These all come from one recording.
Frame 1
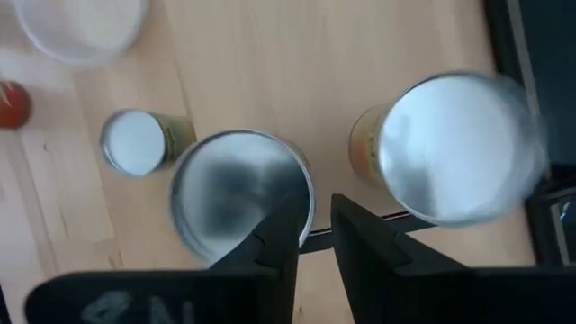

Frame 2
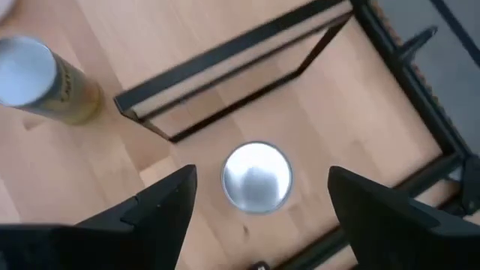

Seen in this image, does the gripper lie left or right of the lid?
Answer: Right
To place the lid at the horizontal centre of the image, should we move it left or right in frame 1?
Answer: Left
